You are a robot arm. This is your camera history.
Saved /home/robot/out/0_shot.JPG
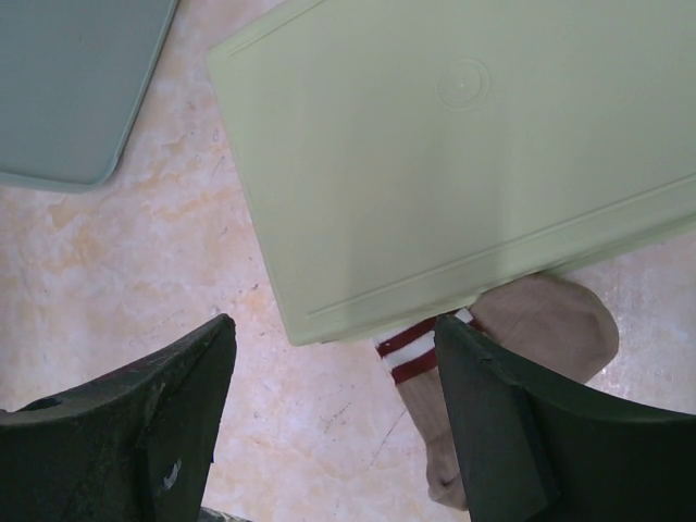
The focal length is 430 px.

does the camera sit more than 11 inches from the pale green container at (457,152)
nope
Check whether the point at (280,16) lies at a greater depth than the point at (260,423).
nope
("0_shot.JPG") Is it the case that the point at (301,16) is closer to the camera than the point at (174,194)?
yep
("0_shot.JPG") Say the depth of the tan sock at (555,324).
about 10.4 inches
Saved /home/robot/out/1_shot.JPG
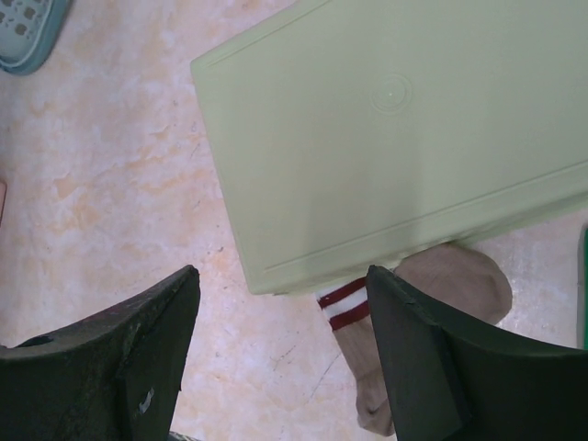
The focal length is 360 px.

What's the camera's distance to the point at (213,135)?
about 10.6 inches
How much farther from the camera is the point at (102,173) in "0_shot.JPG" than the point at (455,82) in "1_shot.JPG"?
6.9 inches
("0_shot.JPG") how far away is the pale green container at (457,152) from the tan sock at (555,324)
about 5.2 inches
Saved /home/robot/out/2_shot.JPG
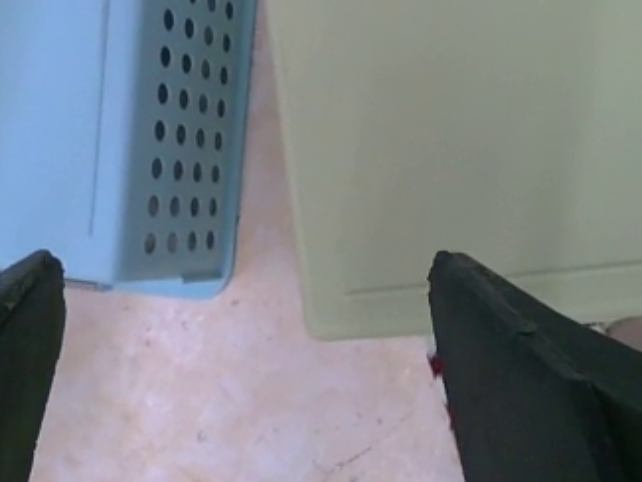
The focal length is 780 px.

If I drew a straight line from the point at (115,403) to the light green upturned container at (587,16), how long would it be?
about 10.9 inches
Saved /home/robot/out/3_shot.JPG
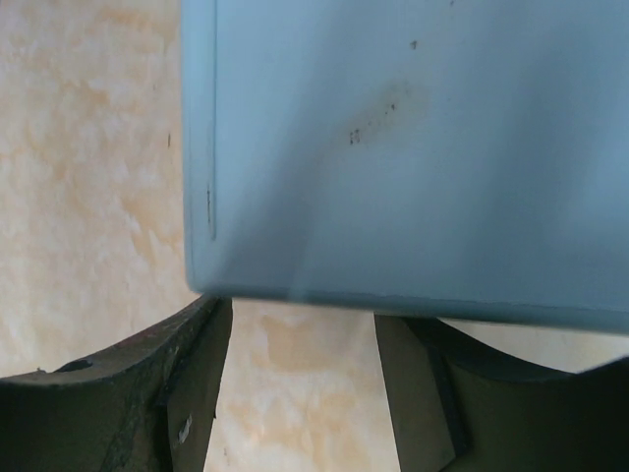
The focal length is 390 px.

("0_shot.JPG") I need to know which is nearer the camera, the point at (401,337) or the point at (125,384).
the point at (125,384)
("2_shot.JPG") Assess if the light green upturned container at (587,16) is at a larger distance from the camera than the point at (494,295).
yep
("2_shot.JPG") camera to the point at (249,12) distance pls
about 13.9 inches
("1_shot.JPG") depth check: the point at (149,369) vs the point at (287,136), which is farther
the point at (287,136)
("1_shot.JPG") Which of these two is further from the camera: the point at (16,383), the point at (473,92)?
the point at (473,92)
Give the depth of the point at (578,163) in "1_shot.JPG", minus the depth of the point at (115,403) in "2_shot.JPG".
-7.6 inches
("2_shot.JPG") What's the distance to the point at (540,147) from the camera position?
about 9.2 inches
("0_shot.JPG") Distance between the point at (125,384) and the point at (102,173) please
about 14.6 inches
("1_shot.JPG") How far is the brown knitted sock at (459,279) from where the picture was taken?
about 11.0 inches
